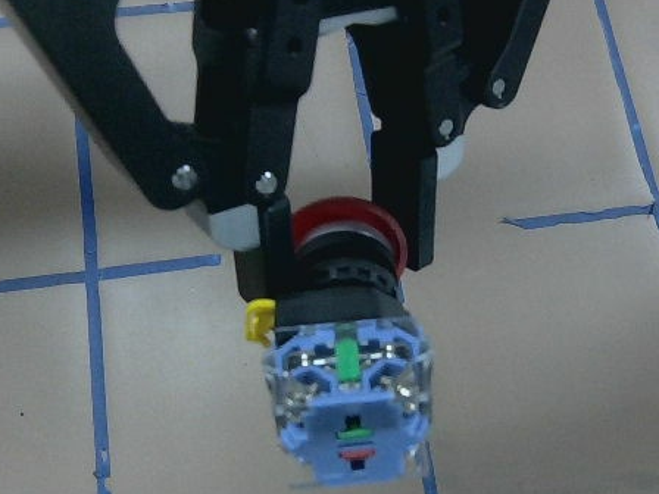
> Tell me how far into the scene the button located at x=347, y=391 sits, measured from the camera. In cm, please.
~14.4 centimetres
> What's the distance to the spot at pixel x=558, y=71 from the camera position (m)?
~0.618 metres
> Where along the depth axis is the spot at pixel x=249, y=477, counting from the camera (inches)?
~20.0 inches
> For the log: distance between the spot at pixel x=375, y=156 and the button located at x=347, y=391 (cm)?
~8.4 centimetres
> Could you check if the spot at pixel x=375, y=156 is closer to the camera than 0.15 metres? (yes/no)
no
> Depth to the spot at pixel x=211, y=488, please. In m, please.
~0.506 metres
